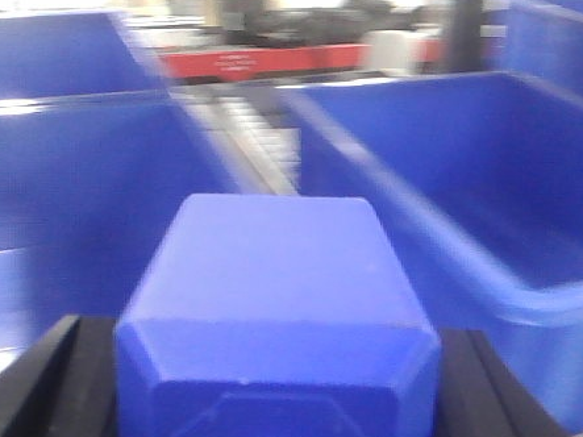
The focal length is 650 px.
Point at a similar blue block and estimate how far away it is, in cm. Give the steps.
Position in the image: (277, 341)
Endpoints: (119, 384), (434, 384)
Span in pixels = 434 - 119 = 315 px
Actual span ≈ 4.2 cm
Depth = focal length × actual span / span in pixels = 650 × 4.2 / 315 = 8.7 cm
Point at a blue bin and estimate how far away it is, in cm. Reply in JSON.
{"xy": [534, 211], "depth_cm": 86.6}
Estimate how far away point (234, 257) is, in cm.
11.0
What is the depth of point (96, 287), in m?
0.72
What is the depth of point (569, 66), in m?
1.18
